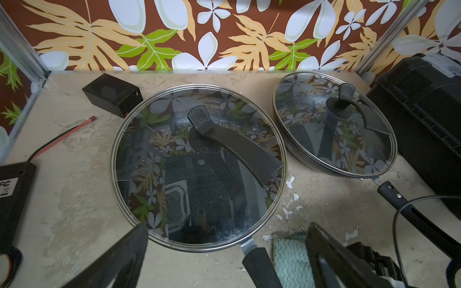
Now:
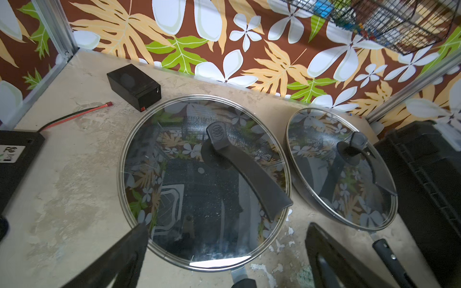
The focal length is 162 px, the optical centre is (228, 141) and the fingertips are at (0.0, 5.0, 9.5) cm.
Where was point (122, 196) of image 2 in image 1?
[120, 202]
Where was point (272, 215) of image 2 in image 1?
[263, 180]
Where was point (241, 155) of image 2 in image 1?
[227, 132]
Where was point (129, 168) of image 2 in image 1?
[128, 176]
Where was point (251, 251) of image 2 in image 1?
[256, 222]
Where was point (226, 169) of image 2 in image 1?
[217, 151]
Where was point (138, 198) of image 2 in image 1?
[143, 201]
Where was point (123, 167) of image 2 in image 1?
[115, 173]
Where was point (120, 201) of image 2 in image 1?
[120, 207]
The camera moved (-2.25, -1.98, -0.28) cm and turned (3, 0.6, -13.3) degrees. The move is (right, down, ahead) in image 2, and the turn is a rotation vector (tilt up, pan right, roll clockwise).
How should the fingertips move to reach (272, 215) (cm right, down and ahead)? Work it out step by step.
In image 1: (263, 180)
Lens distortion: small
With the camera's turn undone = (263, 180) rotated by (-3, -0.6, 13.3) degrees = (251, 196)
Disparity in x = 251 - 272 = -21 px
Pixels from centre = 251 - 228 = 23 px
Depth = (focal length × move right - pixels from centre × move ahead) / disparity = (162 × (-2.25) - 23 × (-0.28)) / (-21) = (-364.5 - (-6.44)) / (-21) = -358.06 / (-21) = 17.1 cm
Right of the camera ≈ 4.6 cm
Down from the camera ≈ 7.2 cm
Offset = (right, down, depth) - fingertips = (4.6, 7.2, 17.1) - (0.0, 5.0, 9.5) = (4.6, 2.2, 7.6) cm
Between the fingers? no
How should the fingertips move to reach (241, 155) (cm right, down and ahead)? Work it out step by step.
In image 1: (227, 132)
Lens distortion: small
With the camera's turn undone = (227, 132) rotated by (-3, -0.6, 13.3) degrees = (226, 140)
Disparity in x = 226 - 241 = -15 px
Pixels from centre = 226 - 228 = -2 px
Depth = (focal length × move right - pixels from centre × move ahead) / disparity = (162 × (-2.25) - (-2) × (-0.28)) / (-15) = (-364.5 - 0.56) / (-15) = -365.06 / (-15) = 24.3 cm
Right of the camera ≈ 2.0 cm
Down from the camera ≈ 1.9 cm
Offset = (right, down, depth) - fingertips = (2.0, 1.9, 24.3) - (0.0, 5.0, 9.5) = (2.0, -3.1, 14.8) cm
Between the fingers? no
